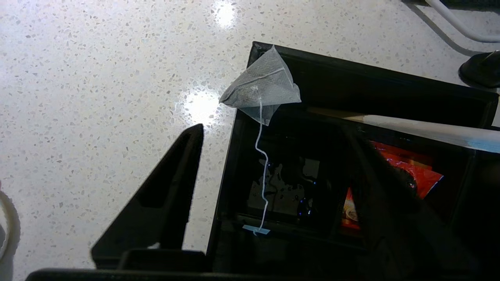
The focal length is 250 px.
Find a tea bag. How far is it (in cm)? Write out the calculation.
Location: (264, 85)
Edges: (244, 71), (276, 109)
Span in the image = √((276 - 244)² + (109 - 71)²) = 50 px
Physical span ≈ 3.0 cm
Depth = focal length · physical span / span in the image = 250 · 3.0 / 50 = 15.0 cm
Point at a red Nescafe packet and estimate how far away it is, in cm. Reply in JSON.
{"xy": [412, 163], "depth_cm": 18.7}
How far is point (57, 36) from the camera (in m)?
0.260
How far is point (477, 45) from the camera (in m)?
0.268
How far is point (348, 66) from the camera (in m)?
0.161
